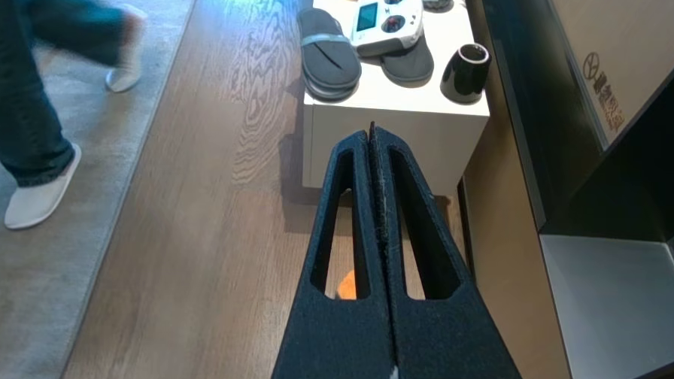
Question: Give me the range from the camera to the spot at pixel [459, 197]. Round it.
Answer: Roughly 136 centimeters

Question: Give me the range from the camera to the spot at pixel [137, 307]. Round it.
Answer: Roughly 112 centimeters

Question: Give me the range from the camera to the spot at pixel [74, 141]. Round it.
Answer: Roughly 136 centimeters

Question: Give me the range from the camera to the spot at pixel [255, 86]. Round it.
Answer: Roughly 154 centimeters

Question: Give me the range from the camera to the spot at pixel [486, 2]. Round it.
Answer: Roughly 118 centimeters

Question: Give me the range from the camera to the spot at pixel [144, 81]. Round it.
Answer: Roughly 152 centimeters

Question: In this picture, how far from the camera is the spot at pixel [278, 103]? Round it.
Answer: Roughly 151 centimeters

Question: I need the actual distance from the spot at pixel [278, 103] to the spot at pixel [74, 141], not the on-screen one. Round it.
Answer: Roughly 61 centimeters

